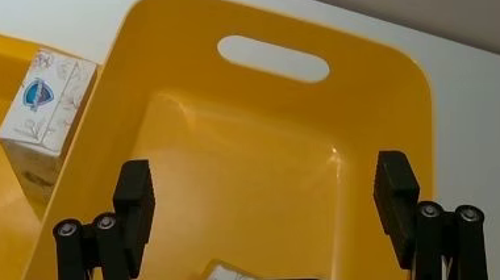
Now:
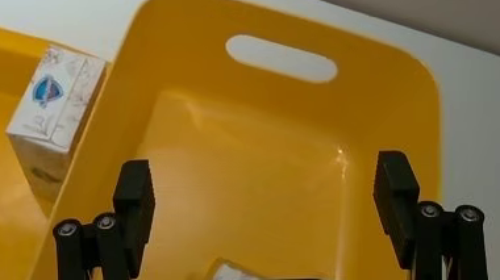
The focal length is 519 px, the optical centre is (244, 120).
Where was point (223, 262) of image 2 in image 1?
[217, 263]
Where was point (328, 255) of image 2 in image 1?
[325, 255]
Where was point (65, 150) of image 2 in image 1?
[56, 153]
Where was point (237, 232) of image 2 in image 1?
[232, 232]
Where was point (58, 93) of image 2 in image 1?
[49, 97]
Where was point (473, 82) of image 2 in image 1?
[465, 79]
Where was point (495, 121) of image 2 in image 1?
[488, 118]
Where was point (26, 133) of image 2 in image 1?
[17, 137]
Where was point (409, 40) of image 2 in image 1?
[402, 38]
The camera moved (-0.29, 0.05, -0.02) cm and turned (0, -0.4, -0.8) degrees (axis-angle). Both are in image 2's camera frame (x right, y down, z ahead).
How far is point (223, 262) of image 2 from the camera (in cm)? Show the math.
Same point in image 1: (217, 263)
Lens distortion: small
With the camera's turn undone = (217, 263) rotated by (0, 0.4, 0.8) degrees = (219, 263)
Disparity in x = 219 - 223 = -4 px, too small to triangulate
Estimated depth: about 37.7 cm
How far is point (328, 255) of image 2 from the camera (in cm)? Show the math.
Same point in image 1: (325, 255)
Lens distortion: small
With the camera's turn undone = (325, 255) rotated by (0, 0.4, 0.8) degrees = (327, 256)
Disparity in x = 327 - 328 = -1 px, too small to triangulate
Estimated depth: about 39.8 cm
